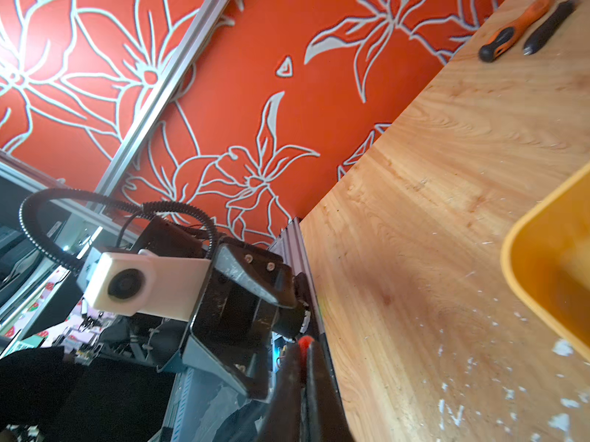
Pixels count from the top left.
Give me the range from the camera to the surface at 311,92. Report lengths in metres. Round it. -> Maybe 0.58 m.
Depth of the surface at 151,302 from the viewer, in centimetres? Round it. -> Approximately 19 cm.
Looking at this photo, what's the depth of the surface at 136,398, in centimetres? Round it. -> 135 cm from the camera.
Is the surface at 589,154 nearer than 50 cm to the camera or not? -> yep
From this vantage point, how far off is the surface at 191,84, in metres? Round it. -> Maybe 0.54 m.
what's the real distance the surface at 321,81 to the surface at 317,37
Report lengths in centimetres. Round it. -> Roughly 8 cm.
